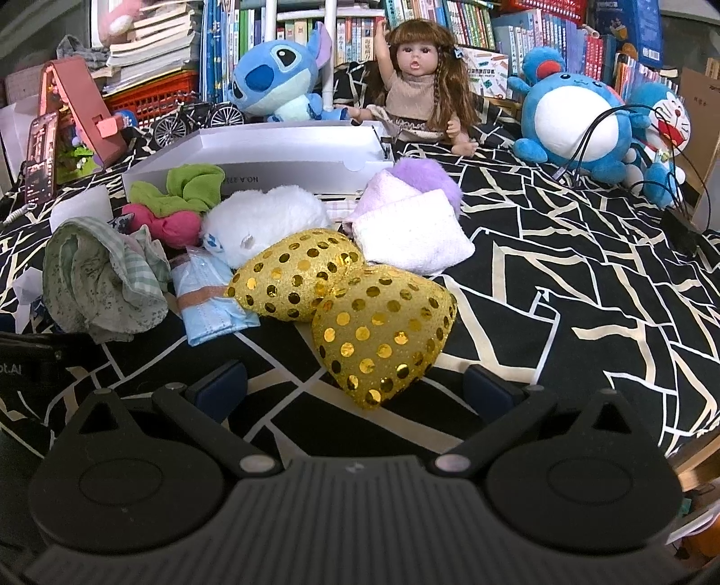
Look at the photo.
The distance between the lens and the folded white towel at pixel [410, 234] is 18.6 centimeters.
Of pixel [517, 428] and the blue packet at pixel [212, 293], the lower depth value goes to pixel [517, 428].
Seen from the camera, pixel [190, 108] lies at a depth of 50.7 centimeters.
